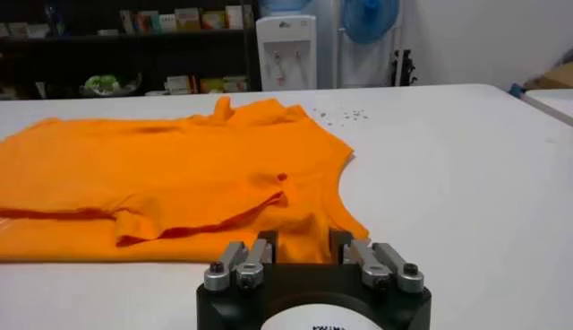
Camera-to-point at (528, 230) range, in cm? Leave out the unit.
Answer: 23.7
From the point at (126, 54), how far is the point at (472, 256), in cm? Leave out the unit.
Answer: 227.1
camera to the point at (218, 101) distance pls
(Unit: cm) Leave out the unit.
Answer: 51.3
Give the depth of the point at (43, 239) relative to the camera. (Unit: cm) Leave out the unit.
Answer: 25.7
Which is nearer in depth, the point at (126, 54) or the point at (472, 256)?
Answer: point at (472, 256)
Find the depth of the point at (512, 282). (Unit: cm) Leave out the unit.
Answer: 19.6
